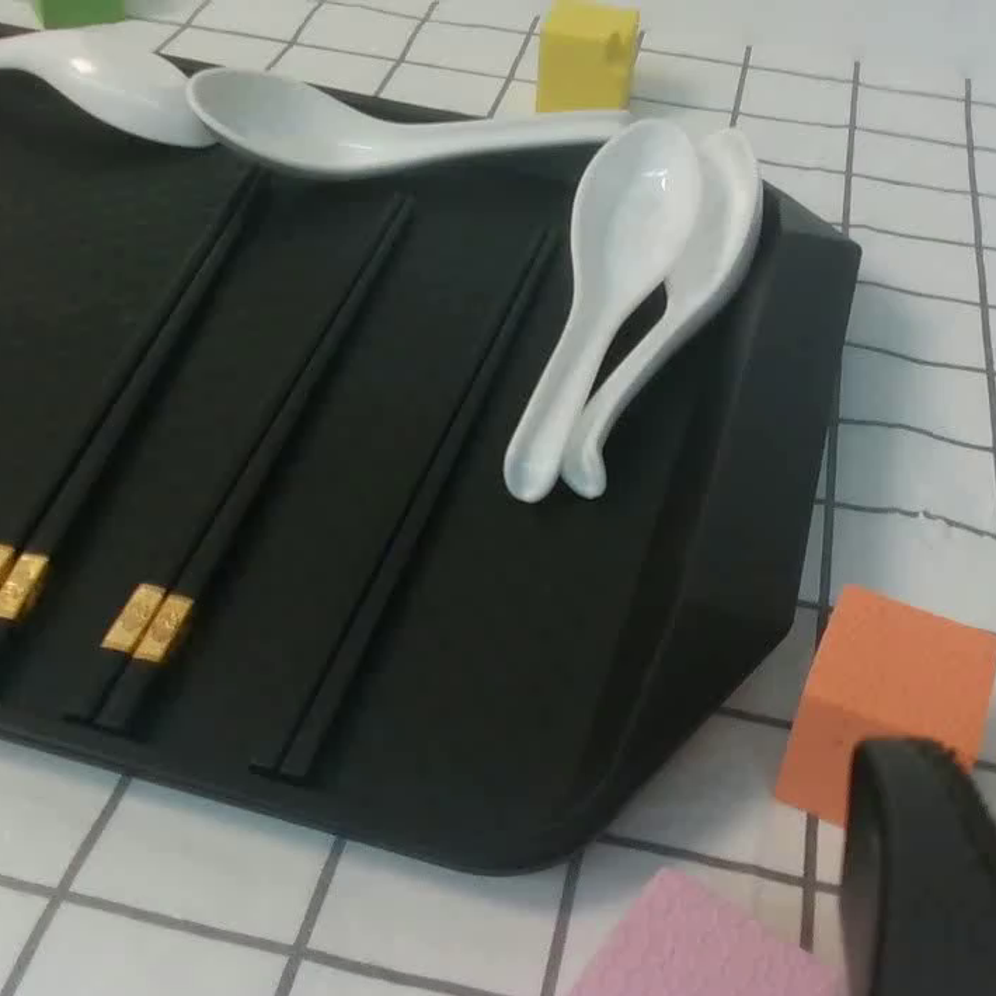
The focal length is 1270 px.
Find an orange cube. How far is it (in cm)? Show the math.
Position in the image: (884, 696)
Opposite edges: (803, 689), (979, 750)
Size in pixels = √((979 - 803)² + (750 - 689)²) = 186 px
Physical size ≈ 3.2 cm
Depth = focal length × physical size / size in pixels = 1270 × 3.2 / 186 = 21.8 cm
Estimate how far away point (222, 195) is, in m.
0.392
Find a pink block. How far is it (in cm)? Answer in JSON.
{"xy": [703, 954], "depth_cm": 20.0}
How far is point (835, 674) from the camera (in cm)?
23.5
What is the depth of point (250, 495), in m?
0.294
